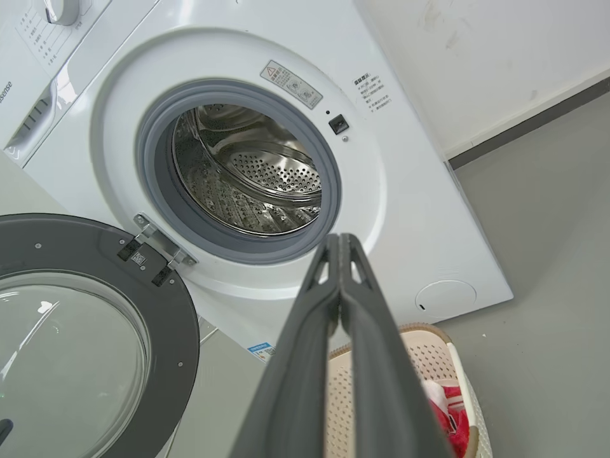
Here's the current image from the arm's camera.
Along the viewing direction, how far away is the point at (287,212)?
roughly 91.6 cm
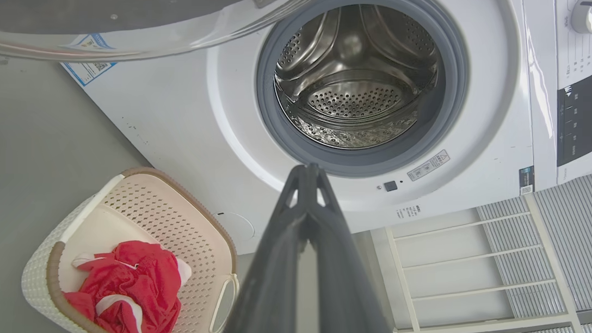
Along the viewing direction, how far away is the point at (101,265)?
roughly 44.0 cm
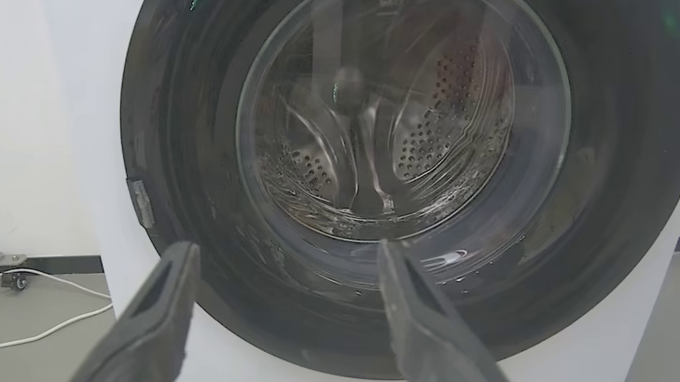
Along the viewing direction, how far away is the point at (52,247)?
roughly 108.6 cm
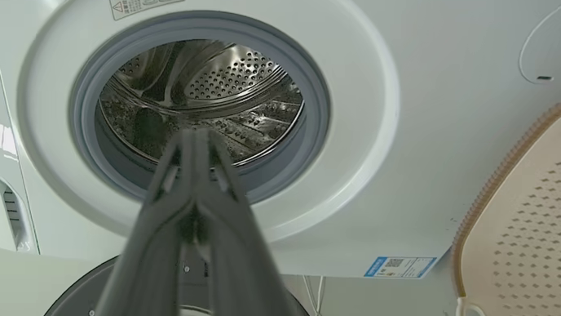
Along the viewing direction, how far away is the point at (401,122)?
roughly 55.4 cm
